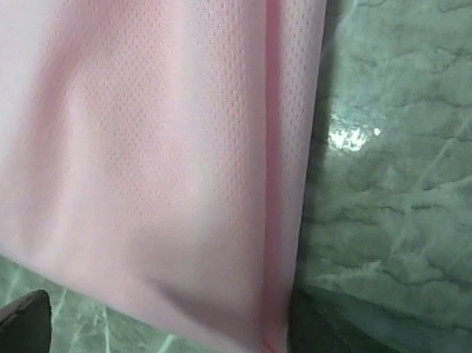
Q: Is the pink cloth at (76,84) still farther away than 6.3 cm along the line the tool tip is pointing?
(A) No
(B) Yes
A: (A) No
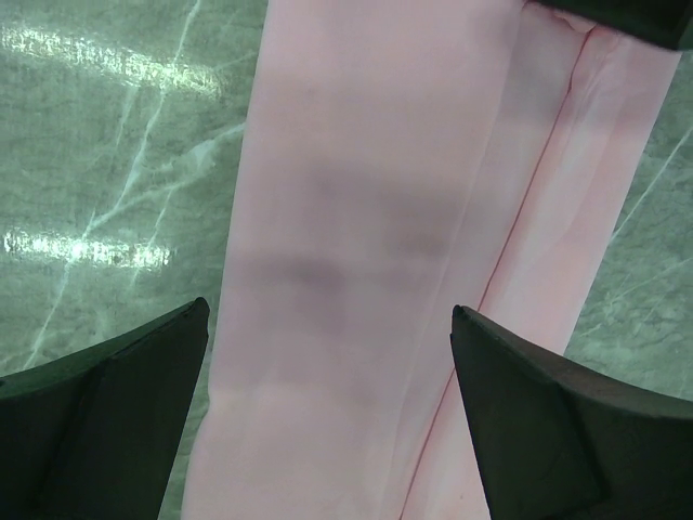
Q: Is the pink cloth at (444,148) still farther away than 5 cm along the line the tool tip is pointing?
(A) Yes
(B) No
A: (A) Yes
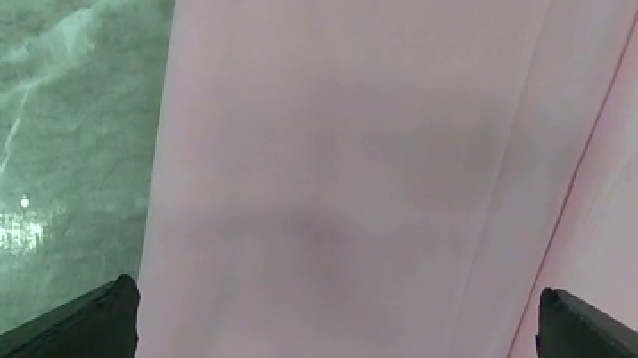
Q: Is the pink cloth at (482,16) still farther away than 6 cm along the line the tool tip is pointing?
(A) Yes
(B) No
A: (A) Yes
